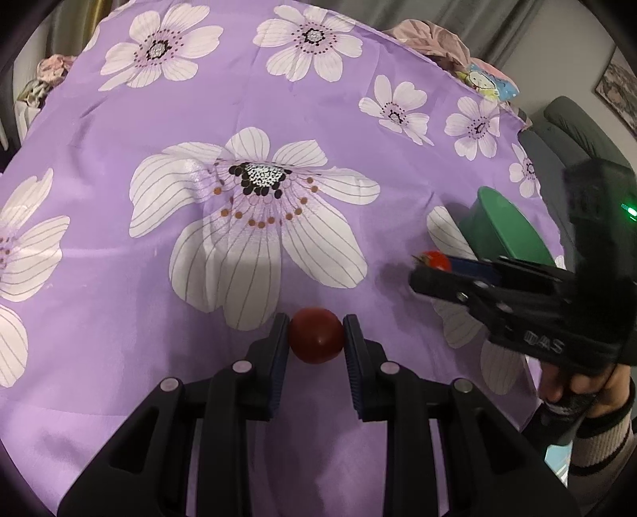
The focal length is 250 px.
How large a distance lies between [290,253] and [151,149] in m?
0.19

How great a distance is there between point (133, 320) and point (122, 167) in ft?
0.52

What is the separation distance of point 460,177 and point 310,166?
0.42 meters

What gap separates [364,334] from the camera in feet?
0.57

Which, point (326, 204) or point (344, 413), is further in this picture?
point (326, 204)

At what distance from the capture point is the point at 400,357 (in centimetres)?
17.1

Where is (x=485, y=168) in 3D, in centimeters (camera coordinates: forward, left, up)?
(63.4, -55.4, 30.5)

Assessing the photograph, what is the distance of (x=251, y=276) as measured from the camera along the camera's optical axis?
16.4 centimetres

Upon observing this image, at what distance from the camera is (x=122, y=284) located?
12.0cm

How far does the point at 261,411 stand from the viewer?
0.07m

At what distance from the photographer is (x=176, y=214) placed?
13.7 cm

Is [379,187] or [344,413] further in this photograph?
[379,187]

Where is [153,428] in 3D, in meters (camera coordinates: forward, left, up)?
(0.047, 0.050, -0.050)

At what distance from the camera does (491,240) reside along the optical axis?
0.22 m

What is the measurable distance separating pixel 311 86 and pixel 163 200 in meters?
0.44

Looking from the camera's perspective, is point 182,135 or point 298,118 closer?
point 182,135

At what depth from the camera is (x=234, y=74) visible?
0.35m

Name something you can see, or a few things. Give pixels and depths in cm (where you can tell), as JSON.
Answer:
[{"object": "dark red cherry tomato", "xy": [316, 335], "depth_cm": 10.5}, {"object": "purple flowered cloth", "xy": [159, 259], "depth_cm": 12.4}, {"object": "green bowl", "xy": [501, 226]}, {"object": "dark sofa", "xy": [573, 131]}]
